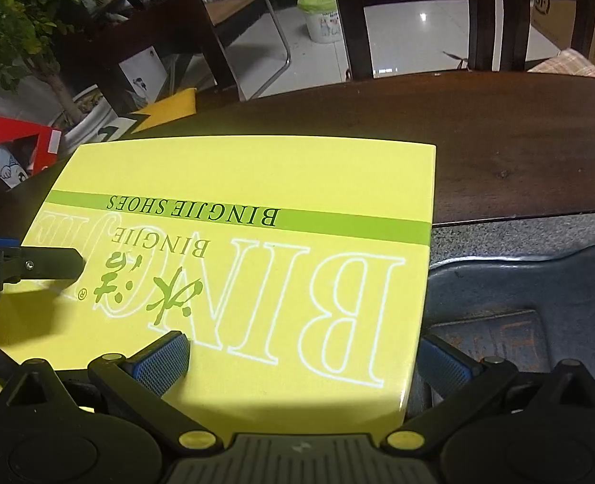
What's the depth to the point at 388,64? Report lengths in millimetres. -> Roughly 1595 mm
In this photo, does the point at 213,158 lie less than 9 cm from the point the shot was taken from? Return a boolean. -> False
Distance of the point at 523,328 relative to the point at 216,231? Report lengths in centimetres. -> Roughly 20.5 cm
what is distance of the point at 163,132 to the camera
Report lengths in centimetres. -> Roughly 41.4 cm
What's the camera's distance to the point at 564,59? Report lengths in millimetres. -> Roughly 713 mm
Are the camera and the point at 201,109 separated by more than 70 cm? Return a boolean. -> True
